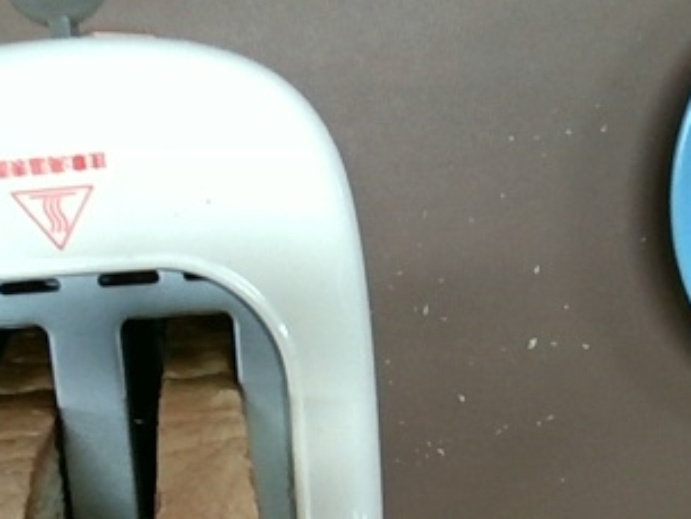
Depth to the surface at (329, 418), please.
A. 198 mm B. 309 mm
A

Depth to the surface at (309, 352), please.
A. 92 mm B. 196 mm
B

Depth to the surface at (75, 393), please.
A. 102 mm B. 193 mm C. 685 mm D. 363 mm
B

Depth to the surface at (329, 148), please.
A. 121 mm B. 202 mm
B

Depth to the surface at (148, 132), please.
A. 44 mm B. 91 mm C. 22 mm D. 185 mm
D

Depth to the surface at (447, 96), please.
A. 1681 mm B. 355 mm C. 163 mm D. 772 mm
B

